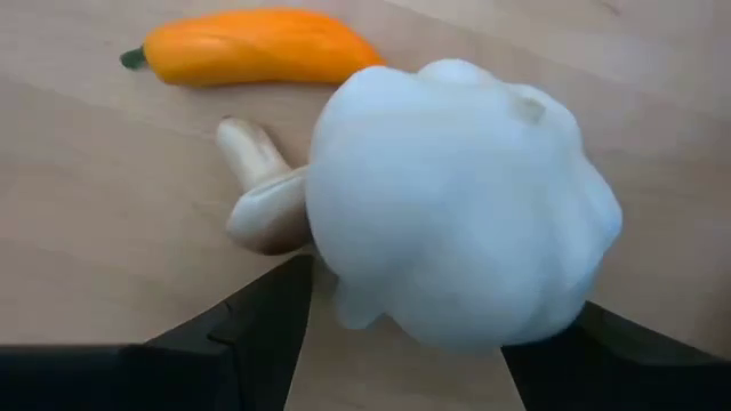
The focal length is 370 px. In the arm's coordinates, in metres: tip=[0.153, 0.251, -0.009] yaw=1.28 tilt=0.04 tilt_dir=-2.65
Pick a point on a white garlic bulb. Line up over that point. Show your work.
White garlic bulb: at (457, 206)
Where the gripper would land: (403, 270)
Error right in the picture ≈ 0.005 m
Error up in the picture ≈ 0.034 m
Picture right, in the arm's axes = (cos(yaw), sin(yaw)) = (cos(1.28), sin(1.28)) = (0.287, 0.958)
Picture up, in the arm's axes = (-sin(yaw), cos(yaw)) = (-0.958, 0.287)
Move = error right × picture right + error up × picture up = 0.005 × (0.287, 0.958) + 0.034 × (-0.958, 0.287) = (-0.031, 0.015) m
Target = tip + move = (0.153, 0.251) + (-0.031, 0.015) = (0.122, 0.266) m
Length of the move = √((-0.031)² + 0.015²) = 0.034 m
Lined up before moving (within 0.02 m)? 0.034 ≥ 0.02, so no
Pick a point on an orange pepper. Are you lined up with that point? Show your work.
Orange pepper: at (257, 49)
Where the gripper would land: (403, 270)
Error right in the picture ≈ -0.035 m
Error up in the picture ≈ 0.059 m
Picture right, in the arm's axes = (cos(yaw), sin(yaw)) = (cos(1.28), sin(1.28)) = (0.287, 0.958)
Picture up, in the arm's axes = (-sin(yaw), cos(yaw)) = (-0.958, 0.287)
Move = error right × picture right + error up × picture up = -0.035 × (0.287, 0.958) + 0.059 × (-0.958, 0.287) = (-0.067, -0.017) m
Target = tip + move = (0.153, 0.251) + (-0.067, -0.017) = (0.086, 0.234) m
Length of the move = √((-0.067)² + (-0.017)²) = 0.069 m
Lined up (within 0.02 m)? 0.069 ≥ 0.02, so no
